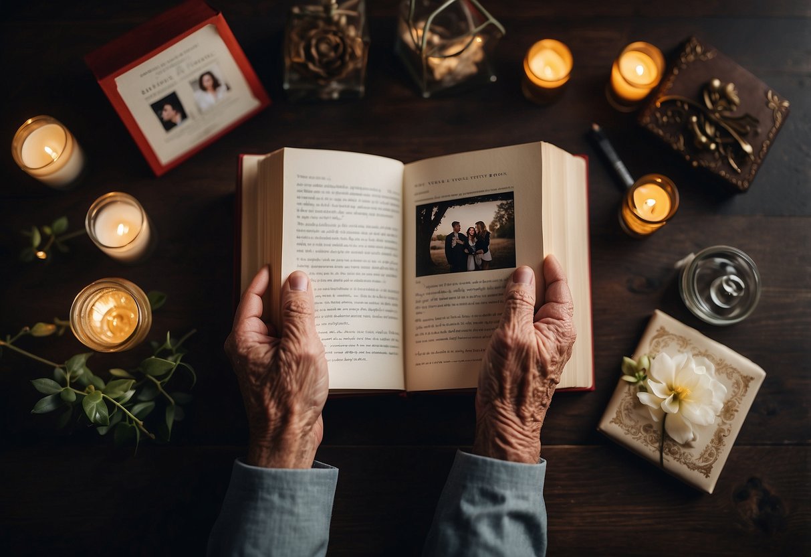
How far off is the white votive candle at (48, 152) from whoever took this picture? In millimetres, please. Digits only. 705
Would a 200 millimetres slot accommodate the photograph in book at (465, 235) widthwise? Yes.
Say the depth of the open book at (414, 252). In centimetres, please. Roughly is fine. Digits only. 68
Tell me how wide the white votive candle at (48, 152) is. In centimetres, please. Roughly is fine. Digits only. 6
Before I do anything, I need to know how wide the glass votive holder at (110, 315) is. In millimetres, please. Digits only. 73
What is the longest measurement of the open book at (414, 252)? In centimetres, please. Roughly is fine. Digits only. 32
